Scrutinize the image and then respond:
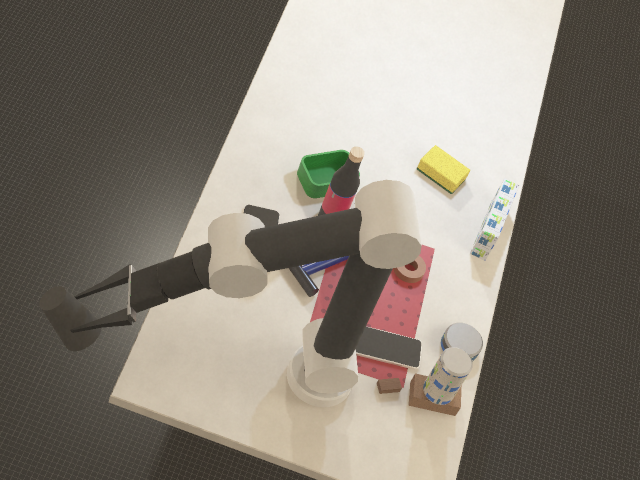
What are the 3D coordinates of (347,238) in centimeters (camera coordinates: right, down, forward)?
(4.6, -0.3, 214.2)

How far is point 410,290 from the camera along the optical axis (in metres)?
2.75

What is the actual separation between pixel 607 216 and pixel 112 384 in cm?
166.9

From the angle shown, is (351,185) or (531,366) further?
(531,366)

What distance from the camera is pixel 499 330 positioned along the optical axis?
3.60m

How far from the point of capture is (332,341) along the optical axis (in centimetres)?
239.1

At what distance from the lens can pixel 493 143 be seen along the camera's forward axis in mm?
3080

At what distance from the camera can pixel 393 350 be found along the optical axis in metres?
2.64

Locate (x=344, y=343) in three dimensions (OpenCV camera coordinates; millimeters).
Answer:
(46, 194, 2388)

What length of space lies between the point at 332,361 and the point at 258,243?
35.1 centimetres

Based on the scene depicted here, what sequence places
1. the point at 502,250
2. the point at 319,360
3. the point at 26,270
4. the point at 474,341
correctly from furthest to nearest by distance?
1. the point at 26,270
2. the point at 502,250
3. the point at 474,341
4. the point at 319,360

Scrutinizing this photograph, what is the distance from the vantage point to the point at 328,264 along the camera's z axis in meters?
2.72

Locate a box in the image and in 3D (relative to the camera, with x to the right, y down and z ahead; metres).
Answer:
[494, 219], at (0.387, -0.045, 2.815)

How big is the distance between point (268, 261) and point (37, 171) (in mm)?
1541

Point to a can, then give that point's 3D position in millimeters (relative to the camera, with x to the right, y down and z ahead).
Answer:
(447, 375), at (248, 263, 2469)

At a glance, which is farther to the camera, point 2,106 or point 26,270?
point 2,106

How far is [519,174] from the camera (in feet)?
9.97

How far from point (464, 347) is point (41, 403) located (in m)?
1.11

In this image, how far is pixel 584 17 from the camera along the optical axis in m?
4.52
